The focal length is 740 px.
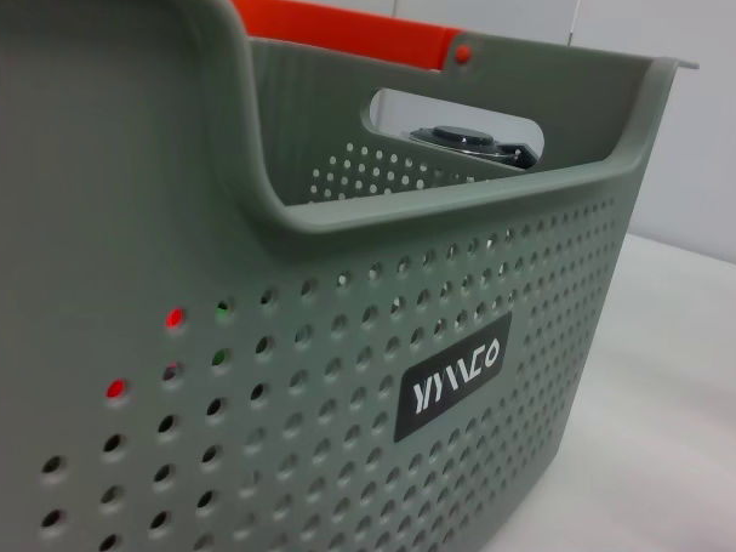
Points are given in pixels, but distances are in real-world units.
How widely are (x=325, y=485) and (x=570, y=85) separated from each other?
0.831 ft

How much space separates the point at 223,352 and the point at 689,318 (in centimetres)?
56.0

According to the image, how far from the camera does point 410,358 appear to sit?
18.1 cm

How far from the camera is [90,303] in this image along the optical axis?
0.107 m

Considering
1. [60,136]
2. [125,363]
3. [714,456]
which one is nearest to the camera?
[60,136]

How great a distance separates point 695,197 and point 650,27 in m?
0.197

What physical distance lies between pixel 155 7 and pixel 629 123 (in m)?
0.209

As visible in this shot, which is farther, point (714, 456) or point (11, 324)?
point (714, 456)

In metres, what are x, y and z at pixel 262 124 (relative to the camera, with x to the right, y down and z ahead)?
(-0.063, -0.091, 0.444)

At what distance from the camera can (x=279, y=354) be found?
0.469 ft

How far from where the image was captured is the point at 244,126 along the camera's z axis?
0.354 ft

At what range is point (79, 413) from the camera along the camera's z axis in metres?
0.112

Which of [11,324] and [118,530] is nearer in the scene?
[11,324]

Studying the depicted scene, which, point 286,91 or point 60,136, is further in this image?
point 286,91

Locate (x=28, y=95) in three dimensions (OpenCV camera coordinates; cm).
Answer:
(-4.1, -2.2, 8.9)

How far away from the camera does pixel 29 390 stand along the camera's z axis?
10.4cm

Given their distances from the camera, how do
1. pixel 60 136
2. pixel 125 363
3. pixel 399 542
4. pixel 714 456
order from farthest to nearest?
1. pixel 714 456
2. pixel 399 542
3. pixel 125 363
4. pixel 60 136

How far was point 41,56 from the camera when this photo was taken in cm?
8.9

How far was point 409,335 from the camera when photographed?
0.177m

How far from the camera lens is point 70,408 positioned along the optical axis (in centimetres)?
11.1

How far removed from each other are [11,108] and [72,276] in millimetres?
25

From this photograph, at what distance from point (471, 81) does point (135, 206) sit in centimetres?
31.0

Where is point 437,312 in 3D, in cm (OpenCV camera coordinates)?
(1.7, 0.9, 18.4)
